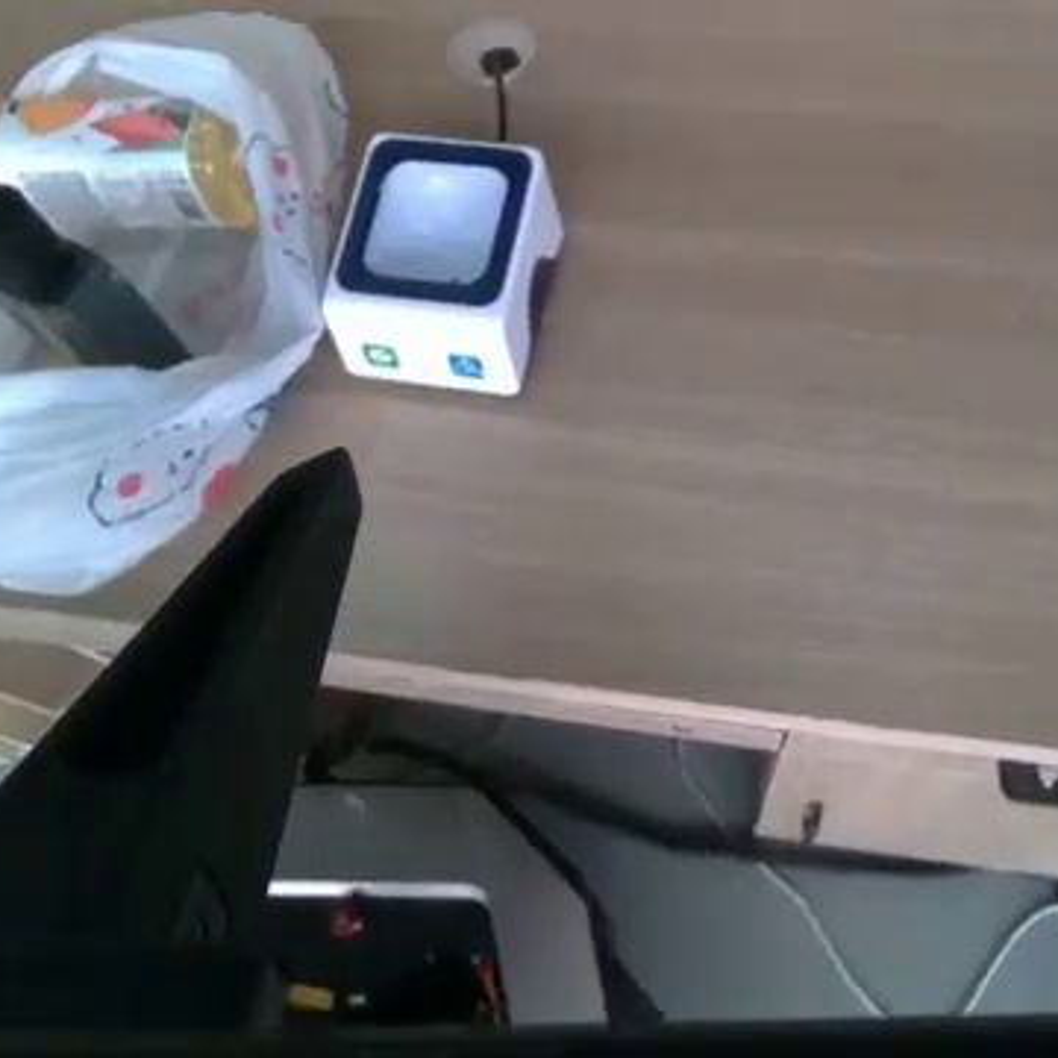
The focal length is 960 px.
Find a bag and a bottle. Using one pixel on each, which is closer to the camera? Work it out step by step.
Bag: pixel (16, 471), depth ≈ 39.9 cm
Bottle: pixel (133, 163), depth ≈ 51.8 cm
Depths: 39.9 < 51.8
Answer: bag
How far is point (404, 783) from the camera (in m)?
1.101
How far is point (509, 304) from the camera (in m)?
0.456
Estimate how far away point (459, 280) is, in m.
0.455
